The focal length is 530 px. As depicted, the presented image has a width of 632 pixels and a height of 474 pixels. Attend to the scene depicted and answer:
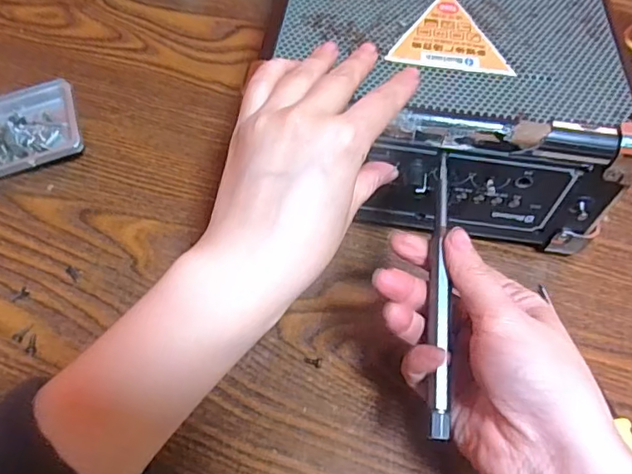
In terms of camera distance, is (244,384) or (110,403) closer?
(110,403)

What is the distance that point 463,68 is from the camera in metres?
0.29

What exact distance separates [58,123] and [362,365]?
25.9 cm

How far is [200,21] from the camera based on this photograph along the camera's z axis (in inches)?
17.59

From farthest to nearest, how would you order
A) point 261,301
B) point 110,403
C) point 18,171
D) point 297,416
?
1. point 18,171
2. point 297,416
3. point 261,301
4. point 110,403

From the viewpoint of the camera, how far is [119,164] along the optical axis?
358 millimetres

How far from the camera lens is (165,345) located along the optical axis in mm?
206

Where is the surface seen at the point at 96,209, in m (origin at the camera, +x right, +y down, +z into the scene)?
(-0.140, -0.018, 0.338)

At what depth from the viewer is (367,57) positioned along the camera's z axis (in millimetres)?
273

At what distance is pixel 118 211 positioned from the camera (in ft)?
1.11

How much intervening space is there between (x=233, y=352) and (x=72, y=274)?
14.5cm

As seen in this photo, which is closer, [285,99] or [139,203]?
[285,99]

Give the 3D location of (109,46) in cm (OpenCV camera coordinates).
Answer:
(-16.3, -15.0, 41.8)

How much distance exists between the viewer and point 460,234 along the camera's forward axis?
9.86 inches

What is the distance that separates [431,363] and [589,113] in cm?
15.3

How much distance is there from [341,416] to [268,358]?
50 mm

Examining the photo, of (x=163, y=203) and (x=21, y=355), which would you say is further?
(x=163, y=203)

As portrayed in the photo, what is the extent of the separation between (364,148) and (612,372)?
19.9 cm

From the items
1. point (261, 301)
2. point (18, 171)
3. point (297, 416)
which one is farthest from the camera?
point (18, 171)

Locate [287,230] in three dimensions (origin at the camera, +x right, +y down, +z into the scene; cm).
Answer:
(-1.2, -0.3, 22.3)

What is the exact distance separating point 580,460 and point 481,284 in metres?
0.08

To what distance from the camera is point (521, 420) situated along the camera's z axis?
198 millimetres

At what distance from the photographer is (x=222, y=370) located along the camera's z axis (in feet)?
0.72
